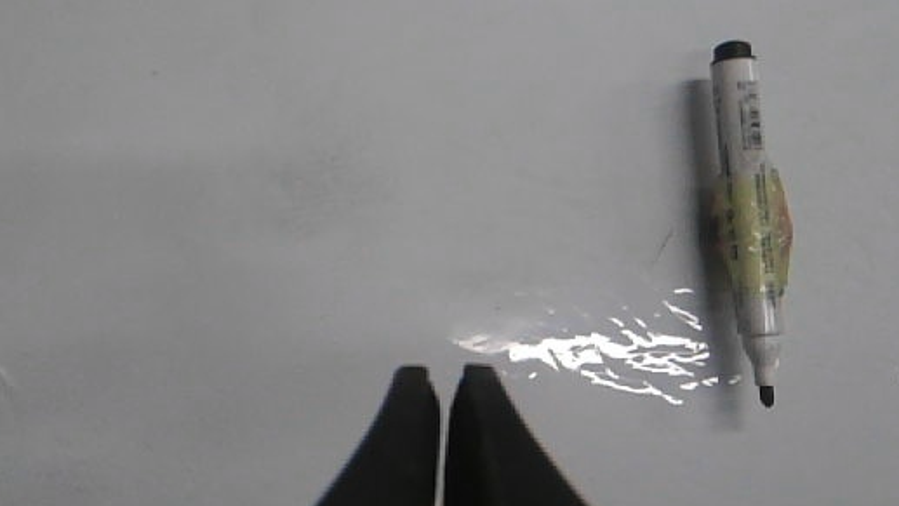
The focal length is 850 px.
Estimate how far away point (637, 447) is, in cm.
31.3
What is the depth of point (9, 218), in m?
0.303
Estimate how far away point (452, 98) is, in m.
0.322
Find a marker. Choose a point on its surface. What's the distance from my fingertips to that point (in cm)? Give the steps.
Where the fingertips would meet: pixel (443, 428), depth ~ 11.6 cm
Marker: pixel (748, 209), depth ~ 29.9 cm
Forward = object depth - fingertip depth = 29.9 - 11.6 = 18.3 cm
Right of the fingertips ~ 10.5 cm
Down from the fingertips ~ -2.4 cm
Straight-line distance = sqrt(forward**2 + right**2 + down**2) = sqrt(18.3**2 + 10.5**2 + (-2.4)**2) = 21.2 cm
